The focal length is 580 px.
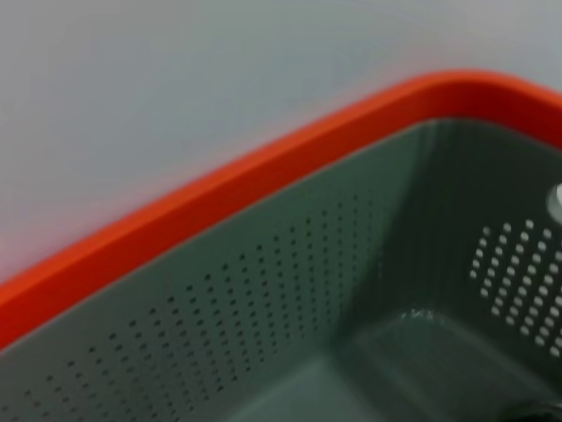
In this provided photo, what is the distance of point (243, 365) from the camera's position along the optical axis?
33.9cm

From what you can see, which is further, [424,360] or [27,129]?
[424,360]

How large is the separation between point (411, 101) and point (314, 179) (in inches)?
2.39

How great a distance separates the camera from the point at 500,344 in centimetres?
37.7

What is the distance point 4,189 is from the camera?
0.664 ft

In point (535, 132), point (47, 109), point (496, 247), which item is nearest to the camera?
point (47, 109)

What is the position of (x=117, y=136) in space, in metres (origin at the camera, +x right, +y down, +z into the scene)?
(-0.061, -0.028, 0.215)

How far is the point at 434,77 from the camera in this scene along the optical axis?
284 millimetres

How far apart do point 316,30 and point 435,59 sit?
0.083m

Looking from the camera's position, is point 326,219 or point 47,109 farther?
point 326,219

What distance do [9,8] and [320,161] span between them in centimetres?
14.8

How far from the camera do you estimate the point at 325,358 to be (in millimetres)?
384

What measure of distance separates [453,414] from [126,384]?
19.7 centimetres

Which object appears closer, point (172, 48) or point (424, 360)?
point (172, 48)

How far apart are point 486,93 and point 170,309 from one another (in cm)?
18.1

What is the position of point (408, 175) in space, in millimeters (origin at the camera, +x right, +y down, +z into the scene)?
(69, -19, 316)

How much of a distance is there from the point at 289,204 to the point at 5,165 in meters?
0.127

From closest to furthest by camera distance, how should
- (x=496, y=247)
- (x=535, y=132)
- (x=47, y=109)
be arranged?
(x=47, y=109), (x=535, y=132), (x=496, y=247)

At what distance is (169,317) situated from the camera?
0.891 ft

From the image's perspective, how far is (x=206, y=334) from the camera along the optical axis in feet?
0.977

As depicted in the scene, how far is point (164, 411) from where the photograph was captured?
0.316 m

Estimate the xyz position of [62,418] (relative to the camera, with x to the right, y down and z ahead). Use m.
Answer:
(-0.100, 0.095, 0.265)

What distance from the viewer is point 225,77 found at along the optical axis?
22.8cm
